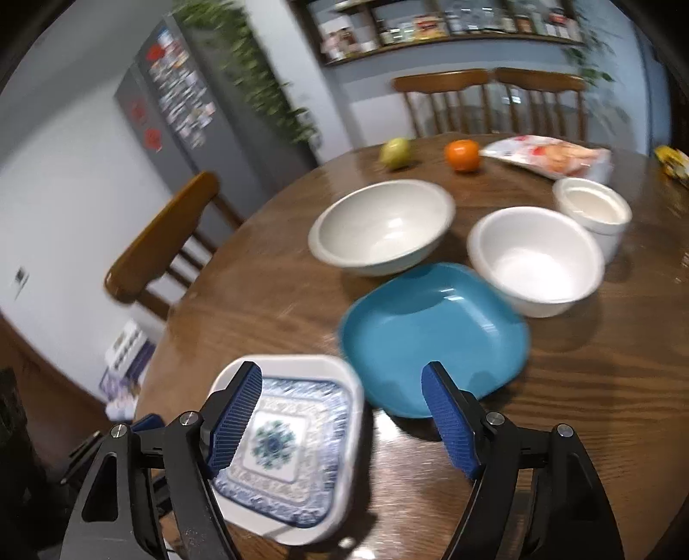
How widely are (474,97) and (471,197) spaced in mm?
1077

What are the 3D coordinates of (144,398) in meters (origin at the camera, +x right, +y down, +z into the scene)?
(-0.284, 0.149, 0.281)

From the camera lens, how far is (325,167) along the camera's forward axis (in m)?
0.589

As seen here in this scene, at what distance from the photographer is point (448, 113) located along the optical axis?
89.1 cm

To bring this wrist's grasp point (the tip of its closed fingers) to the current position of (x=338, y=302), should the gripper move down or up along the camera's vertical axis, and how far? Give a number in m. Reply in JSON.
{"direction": "up", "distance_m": 0.028}

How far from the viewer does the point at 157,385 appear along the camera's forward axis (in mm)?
288

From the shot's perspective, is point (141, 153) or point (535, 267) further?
point (141, 153)

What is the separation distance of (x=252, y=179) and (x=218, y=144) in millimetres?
250

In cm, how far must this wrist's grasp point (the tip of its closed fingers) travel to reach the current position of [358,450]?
7.3

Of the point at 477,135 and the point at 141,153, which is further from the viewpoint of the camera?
the point at 141,153

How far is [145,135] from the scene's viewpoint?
104.6 centimetres

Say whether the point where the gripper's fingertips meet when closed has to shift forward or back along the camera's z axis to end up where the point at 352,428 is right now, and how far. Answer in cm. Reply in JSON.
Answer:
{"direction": "forward", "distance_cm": 3.6}

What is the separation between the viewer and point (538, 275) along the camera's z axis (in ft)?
0.637

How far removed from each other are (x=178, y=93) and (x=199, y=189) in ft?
2.647

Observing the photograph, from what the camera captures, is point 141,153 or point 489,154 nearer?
point 489,154

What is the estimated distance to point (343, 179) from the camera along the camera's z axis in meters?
0.490

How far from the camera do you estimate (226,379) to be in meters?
0.227

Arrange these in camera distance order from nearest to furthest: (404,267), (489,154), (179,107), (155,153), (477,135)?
(404,267) → (489,154) → (477,135) → (179,107) → (155,153)

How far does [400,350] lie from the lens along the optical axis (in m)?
0.208

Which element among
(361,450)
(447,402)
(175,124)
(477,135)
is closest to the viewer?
(447,402)

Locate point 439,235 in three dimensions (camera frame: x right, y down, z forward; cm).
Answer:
(7.8, -4.8, 20.2)

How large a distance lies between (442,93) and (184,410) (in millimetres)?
1323

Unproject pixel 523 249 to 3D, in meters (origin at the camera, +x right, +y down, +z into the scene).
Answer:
(0.176, -0.044, 0.211)

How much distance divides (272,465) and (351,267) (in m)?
0.175

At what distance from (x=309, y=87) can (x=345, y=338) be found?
4.439 feet

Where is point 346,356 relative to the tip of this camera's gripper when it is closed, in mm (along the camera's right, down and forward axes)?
(2, 11, 69)

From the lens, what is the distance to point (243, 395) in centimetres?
9.2
